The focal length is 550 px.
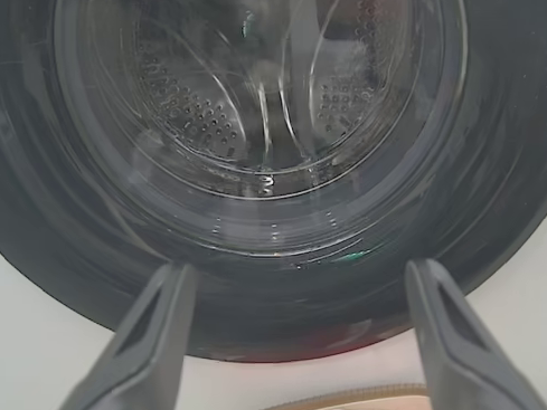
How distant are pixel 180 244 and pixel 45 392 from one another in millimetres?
262

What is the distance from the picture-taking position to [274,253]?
450 mm

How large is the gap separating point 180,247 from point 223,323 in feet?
0.248

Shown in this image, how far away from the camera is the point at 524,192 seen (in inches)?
15.95

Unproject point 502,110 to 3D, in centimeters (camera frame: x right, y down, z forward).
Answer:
(16.8, -7.0, 39.5)

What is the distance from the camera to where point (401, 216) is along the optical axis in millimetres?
436

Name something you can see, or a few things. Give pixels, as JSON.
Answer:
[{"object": "steel drum", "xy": [203, 115]}]

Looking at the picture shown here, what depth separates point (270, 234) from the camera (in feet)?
1.499

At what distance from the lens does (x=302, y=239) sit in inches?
17.79

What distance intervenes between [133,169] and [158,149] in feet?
0.084

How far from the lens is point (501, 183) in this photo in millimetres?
410

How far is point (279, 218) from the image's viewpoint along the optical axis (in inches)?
18.18

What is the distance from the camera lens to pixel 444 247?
0.429m

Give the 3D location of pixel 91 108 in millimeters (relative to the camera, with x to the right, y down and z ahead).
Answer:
(-139, -73, 422)

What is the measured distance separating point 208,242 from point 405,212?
0.529 feet
